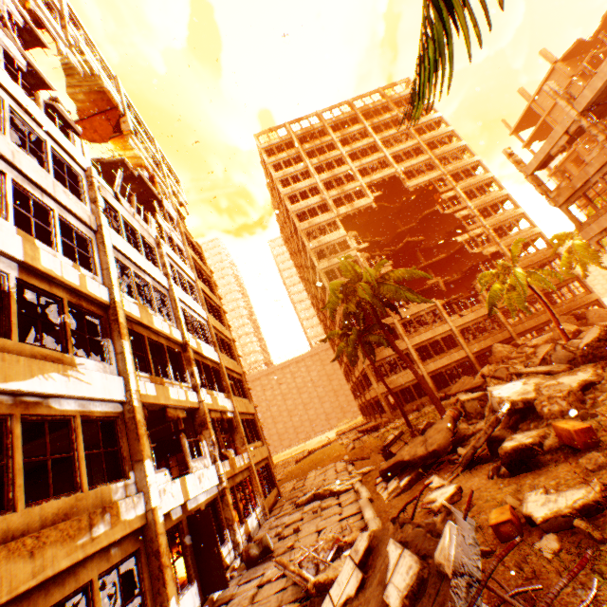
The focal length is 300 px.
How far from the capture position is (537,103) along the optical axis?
140 feet

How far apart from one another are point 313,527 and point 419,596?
9618 mm

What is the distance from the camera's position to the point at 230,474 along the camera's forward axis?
13.3m

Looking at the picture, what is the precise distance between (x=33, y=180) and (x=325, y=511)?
49.4 feet

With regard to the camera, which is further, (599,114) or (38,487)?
(599,114)

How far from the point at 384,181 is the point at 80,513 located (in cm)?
4338

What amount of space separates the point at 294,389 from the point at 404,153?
182 feet

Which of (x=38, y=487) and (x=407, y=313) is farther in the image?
(x=407, y=313)

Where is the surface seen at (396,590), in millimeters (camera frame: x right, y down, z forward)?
(975, 2995, 3168)

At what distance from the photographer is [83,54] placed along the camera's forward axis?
1725 centimetres

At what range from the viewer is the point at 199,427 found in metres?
12.7

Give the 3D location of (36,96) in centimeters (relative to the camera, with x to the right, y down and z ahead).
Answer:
(-932, -723, 1059)

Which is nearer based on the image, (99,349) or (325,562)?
(325,562)

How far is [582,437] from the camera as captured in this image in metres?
5.86

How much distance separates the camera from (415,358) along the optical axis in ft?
101

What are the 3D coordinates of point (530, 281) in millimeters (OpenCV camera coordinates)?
(16933, -1662, 22625)

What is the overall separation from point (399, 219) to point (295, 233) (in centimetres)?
1591

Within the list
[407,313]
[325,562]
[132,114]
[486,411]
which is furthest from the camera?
[407,313]

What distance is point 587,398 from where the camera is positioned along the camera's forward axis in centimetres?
819

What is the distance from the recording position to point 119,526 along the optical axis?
20.8ft

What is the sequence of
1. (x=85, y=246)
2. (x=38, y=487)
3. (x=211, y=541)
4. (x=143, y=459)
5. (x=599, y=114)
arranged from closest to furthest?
1. (x=143, y=459)
2. (x=211, y=541)
3. (x=85, y=246)
4. (x=38, y=487)
5. (x=599, y=114)

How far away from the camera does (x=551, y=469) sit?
602 centimetres

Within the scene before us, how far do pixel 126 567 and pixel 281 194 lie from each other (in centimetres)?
3903
